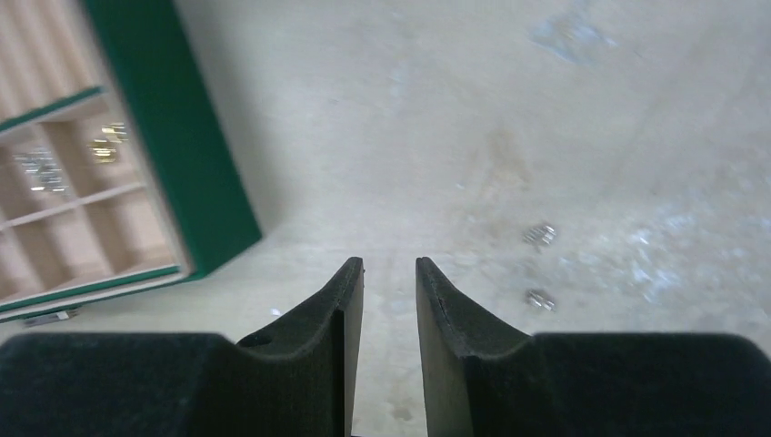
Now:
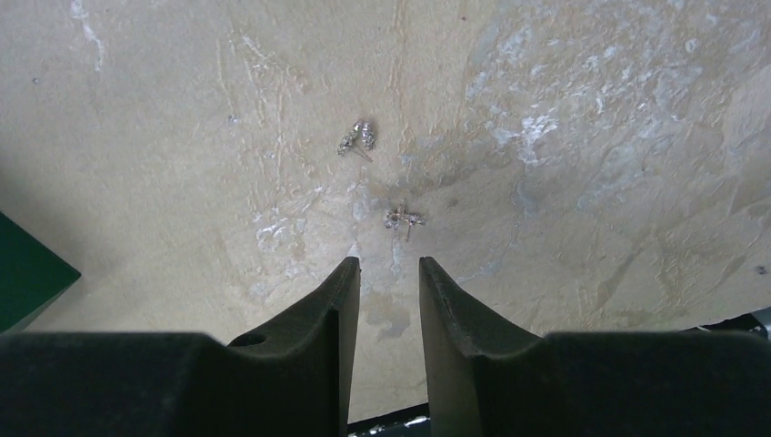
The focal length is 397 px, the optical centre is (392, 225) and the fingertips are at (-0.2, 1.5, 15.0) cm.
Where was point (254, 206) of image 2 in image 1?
[434, 246]
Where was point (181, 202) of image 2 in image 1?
[381, 221]
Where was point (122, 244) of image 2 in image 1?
[313, 230]
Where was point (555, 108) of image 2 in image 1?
[685, 273]
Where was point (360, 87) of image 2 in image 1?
[560, 204]
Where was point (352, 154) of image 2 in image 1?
[529, 243]
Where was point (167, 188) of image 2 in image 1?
[379, 207]
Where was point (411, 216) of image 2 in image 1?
[548, 302]
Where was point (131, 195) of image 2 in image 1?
[348, 200]
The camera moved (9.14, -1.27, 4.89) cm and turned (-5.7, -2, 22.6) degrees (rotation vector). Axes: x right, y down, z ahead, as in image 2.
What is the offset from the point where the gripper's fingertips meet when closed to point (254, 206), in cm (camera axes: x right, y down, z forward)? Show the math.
Same point in image 1: (434, 246)
Lens distortion: small
Without the rotation = (434, 246) rotated by (5.7, 2, -22.6) degrees = (445, 187)
Shift in x = 445 - 254 = 191 px
Pixels from centre = 445 - 392 = 53 px
Depth = (focal length * move right - pixels from centre * move ahead) / shift = (397 * 9.14 - 53 * 4.89) / 191 = (3628.58 - 259.17) / 191 = 3369.41 / 191 = 17.6 cm
Right of the camera = (x - centre x) * depth / focal length = (254 - 392) * 17.6 / 397 = -6.1 cm
Down from the camera = (y - centre y) * depth / focal length = (206 - 225) * 17.6 / 397 = -0.8 cm
From the fingertips = (right, down, depth) - fingertips = (-6.1, -0.8, 17.6) - (-0.2, 1.5, 15.0) = (-5.9, -2.3, 2.6) cm
Would the fingertips close on that exact spot? no
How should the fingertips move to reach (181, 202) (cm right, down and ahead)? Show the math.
Same point in image 1: (381, 221)
Lens distortion: small
Without the rotation = (381, 221) rotated by (5.7, 2, -22.6) degrees = (386, 184)
Shift in x = 386 - 181 = 205 px
Pixels from centre = 386 - 392 = -6 px
Depth = (focal length * move right - pixels from centre * move ahead) / shift = (397 * 9.14 - (-6) * 4.89) / 205 = (3628.58 - (-29.34)) / 205 = 3657.92 / 205 = 17.8 cm
Right of the camera = (x - centre x) * depth / focal length = (181 - 392) * 17.8 / 397 = -9.5 cm
Down from the camera = (y - centre y) * depth / focal length = (202 - 225) * 17.8 / 397 = -1.0 cm
From the fingertips = (right, down, depth) - fingertips = (-9.5, -1.0, 17.8) - (-0.2, 1.5, 15.0) = (-9.3, -2.5, 2.8) cm
Would the fingertips close on that exact spot? no
